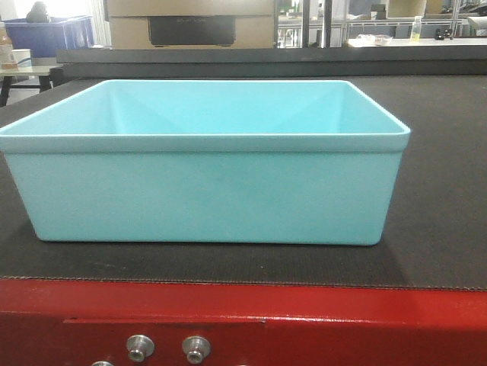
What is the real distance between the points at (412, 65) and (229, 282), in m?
1.004
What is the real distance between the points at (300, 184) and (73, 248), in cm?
20.3
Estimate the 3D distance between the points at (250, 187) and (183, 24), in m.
0.933
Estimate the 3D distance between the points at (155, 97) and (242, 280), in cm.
31.4
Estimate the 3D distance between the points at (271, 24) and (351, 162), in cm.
91.1
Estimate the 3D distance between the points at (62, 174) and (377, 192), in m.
0.250
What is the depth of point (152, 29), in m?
1.102
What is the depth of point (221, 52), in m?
1.089
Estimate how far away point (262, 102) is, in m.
0.498
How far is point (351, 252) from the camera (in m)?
0.311
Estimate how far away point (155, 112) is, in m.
0.508
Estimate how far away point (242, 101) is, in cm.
50.1
